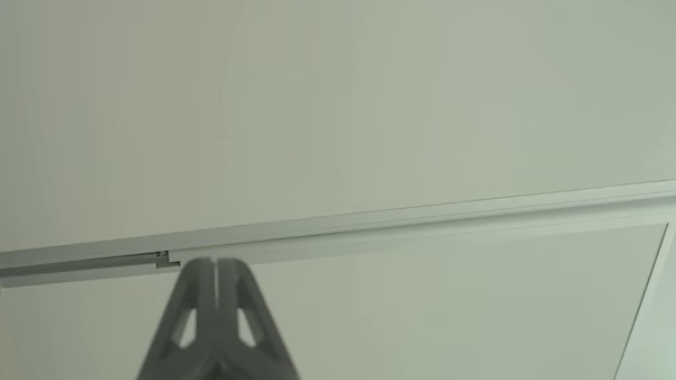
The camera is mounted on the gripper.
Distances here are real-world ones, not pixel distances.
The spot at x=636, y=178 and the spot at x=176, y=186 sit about 67.5 cm from each other.
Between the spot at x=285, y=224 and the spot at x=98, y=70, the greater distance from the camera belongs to the spot at x=285, y=224.
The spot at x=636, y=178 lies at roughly 90.4 cm from the camera.
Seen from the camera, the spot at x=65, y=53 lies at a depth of 60.1 cm.
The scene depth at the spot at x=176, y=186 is 71.0 cm.
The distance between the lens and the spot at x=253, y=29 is 65.8 cm.
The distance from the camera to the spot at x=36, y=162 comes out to 64.0 cm.
